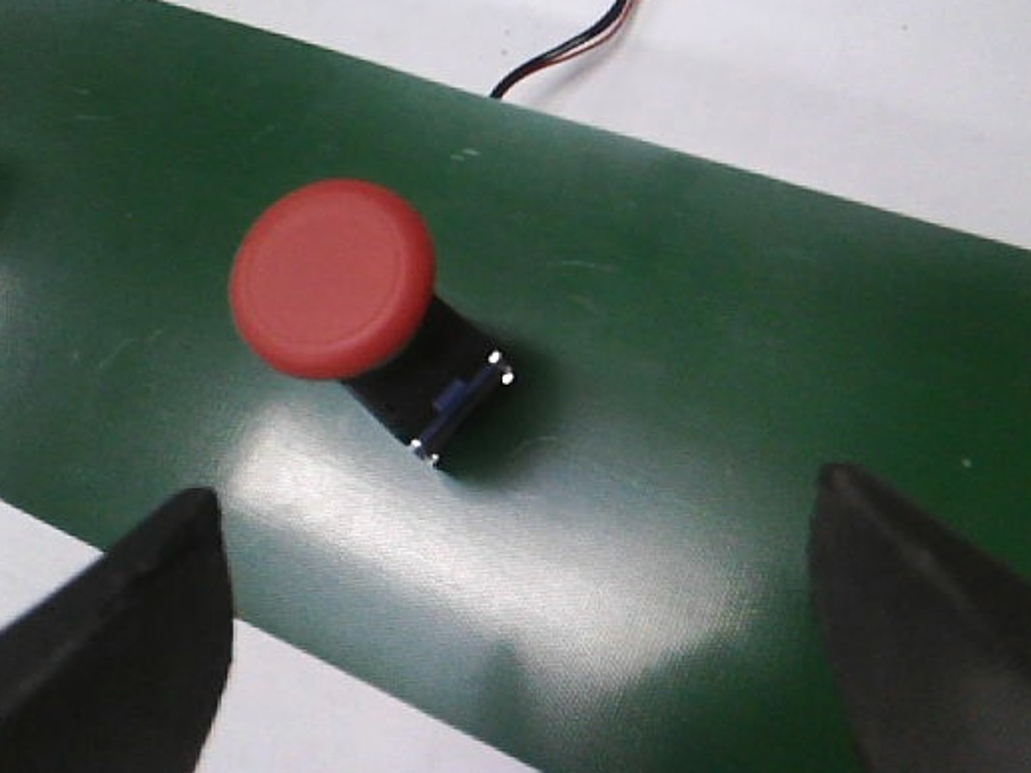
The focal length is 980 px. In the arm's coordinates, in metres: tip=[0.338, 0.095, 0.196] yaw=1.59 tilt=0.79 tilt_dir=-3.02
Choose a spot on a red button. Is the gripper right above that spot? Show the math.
Red button: at (336, 267)
Where the gripper would land: (585, 634)
Error right in the picture ≈ -0.034 m
Error up in the picture ≈ 0.051 m
Picture right, in the arm's axes = (cos(yaw), sin(yaw)) = (cos(1.59), sin(1.59)) = (-0.019, 1.000)
Picture up, in the arm's axes = (-sin(yaw), cos(yaw)) = (-1.000, -0.019)
Move = error right * picture right + error up * picture up = -0.034 * (-0.019, 1.000) + 0.051 * (-1.000, -0.019) = (-0.050, -0.035) m
Goal = tip + move = (0.338, 0.095) + (-0.050, -0.035) = (0.288, 0.060) m
Length of the move = sqrt((-0.050)^2 + (-0.035)^2) = 0.061 m
Lined up (within 0.02 m)? 0.061 >= 0.02, so no
